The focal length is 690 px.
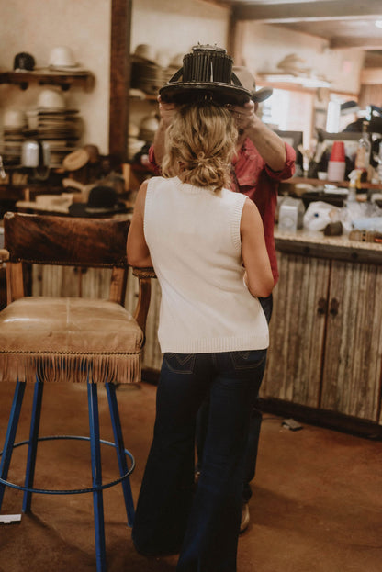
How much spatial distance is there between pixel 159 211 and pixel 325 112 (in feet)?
19.1

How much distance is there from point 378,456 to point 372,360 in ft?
1.51

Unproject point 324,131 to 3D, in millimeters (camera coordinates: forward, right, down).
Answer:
(4027, 782, -903)

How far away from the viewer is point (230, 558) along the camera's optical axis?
2.03 m

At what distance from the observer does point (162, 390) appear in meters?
1.99

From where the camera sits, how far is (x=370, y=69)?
7879 mm

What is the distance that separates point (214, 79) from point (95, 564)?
5.21 feet

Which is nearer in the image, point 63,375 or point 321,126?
point 63,375

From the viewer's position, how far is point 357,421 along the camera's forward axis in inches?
137

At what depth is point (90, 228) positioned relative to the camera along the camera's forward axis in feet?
7.73

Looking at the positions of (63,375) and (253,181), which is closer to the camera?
(63,375)

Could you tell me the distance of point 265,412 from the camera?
12.4 ft

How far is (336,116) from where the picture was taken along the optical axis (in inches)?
264

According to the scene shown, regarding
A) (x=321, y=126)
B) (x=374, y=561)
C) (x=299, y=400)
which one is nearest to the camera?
(x=374, y=561)

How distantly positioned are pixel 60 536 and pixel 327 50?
6152mm

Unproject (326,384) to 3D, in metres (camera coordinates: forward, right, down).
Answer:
(3.52, 0.69, 0.50)

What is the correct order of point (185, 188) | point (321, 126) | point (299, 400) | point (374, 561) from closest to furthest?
point (185, 188) → point (374, 561) → point (299, 400) → point (321, 126)

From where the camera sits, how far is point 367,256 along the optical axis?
3.34m

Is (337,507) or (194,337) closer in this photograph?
(194,337)

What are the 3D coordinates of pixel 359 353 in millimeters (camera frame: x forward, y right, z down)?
(3422, 838, 338)

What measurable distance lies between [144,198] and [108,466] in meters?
1.52

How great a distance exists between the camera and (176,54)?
5285 millimetres

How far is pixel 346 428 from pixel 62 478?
1.51 m
